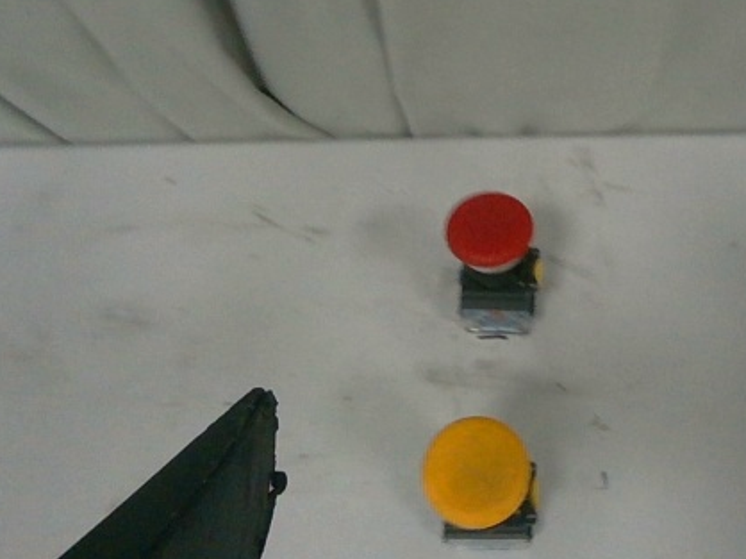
Do you think the yellow button is too wide for the gripper fingers if they open to 2 centimeters?
Options: No | Yes
=> Yes
Is the cap near 489,227 broader than 2 centimeters?
Options: No | Yes
=> Yes
Which vertical direction in the frame gets the cap near 489,227 over to the yellow button?
Options: up | down
=> down
